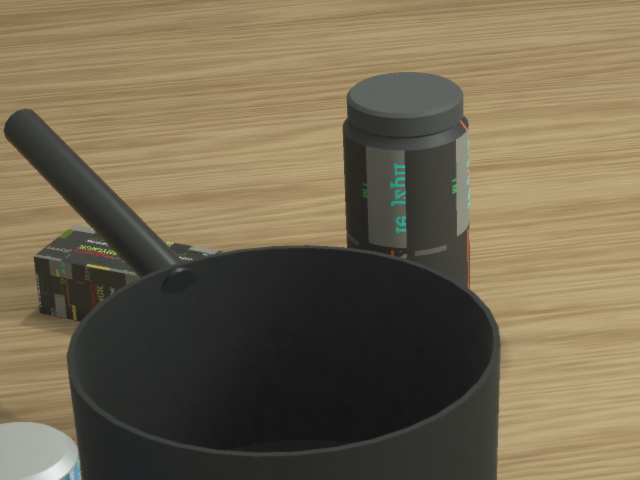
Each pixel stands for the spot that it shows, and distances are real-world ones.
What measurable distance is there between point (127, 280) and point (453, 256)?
0.188 m

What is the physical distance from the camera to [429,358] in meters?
1.045

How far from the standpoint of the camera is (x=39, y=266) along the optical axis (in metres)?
1.231

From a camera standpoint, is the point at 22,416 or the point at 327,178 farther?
the point at 327,178

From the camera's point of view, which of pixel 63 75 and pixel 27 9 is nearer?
pixel 63 75

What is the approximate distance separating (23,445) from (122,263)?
36.6 cm

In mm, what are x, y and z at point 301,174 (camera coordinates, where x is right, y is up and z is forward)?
(-13, 44, 1414)

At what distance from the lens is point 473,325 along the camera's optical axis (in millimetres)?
1002

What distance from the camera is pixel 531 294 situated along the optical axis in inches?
49.03

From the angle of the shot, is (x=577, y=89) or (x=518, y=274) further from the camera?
(x=577, y=89)

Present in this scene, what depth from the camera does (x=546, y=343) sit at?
1.191 metres

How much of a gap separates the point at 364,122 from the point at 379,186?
0.121 feet

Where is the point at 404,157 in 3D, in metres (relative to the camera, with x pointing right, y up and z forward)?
(0.046, 0.045, 1.148)

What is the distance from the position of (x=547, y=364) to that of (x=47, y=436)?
0.390m

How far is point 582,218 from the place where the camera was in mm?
1336

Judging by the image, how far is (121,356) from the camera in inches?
40.43

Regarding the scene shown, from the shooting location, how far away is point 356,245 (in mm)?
1190

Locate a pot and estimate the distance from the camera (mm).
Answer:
(270, 356), 1078 mm
